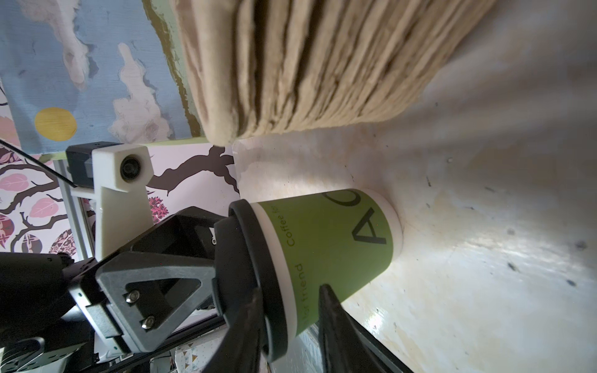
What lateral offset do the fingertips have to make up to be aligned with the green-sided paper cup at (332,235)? 1 in to the right.
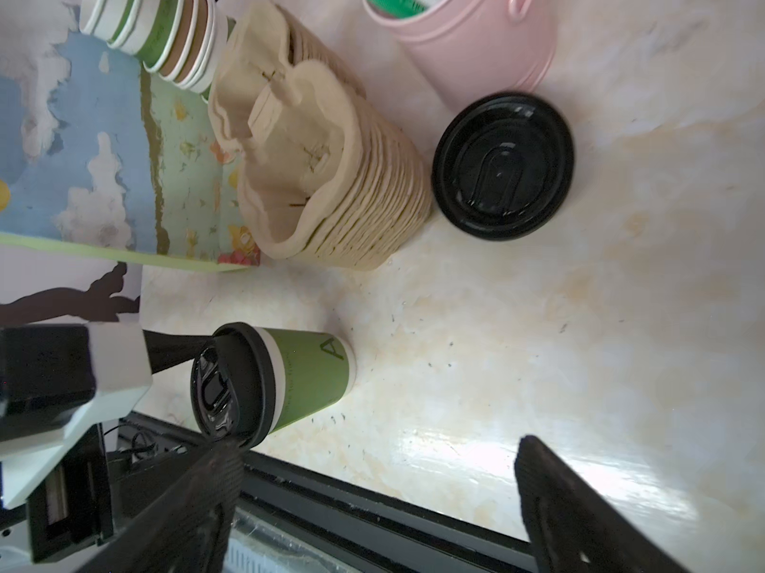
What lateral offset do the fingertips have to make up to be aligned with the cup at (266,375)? 3 in to the left.
